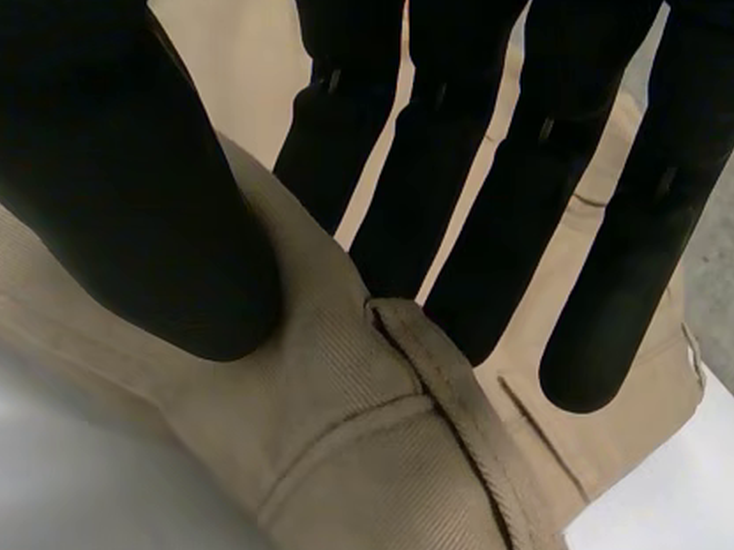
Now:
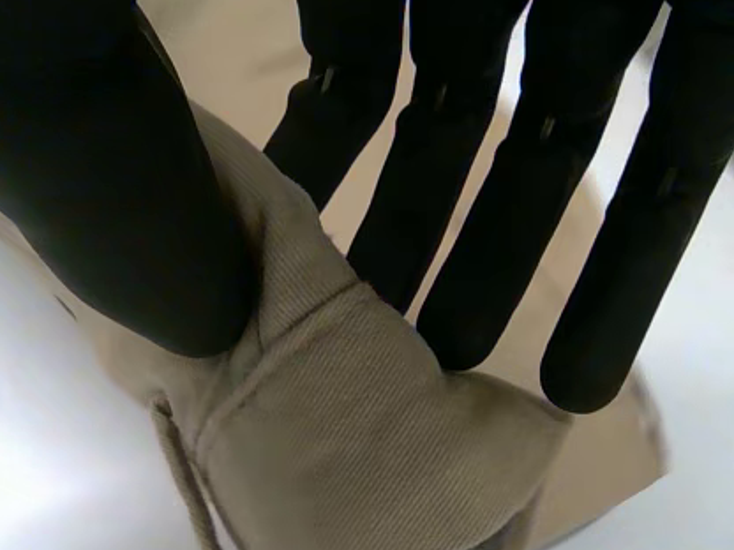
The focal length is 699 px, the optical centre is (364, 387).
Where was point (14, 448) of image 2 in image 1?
out of view
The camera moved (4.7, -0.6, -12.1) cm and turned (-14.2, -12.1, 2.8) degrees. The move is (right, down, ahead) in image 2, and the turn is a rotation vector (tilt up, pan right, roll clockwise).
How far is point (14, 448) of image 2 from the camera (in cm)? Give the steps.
Same point in image 1: out of view, so can't triangulate
Depth by eye ≈ 23.9 cm
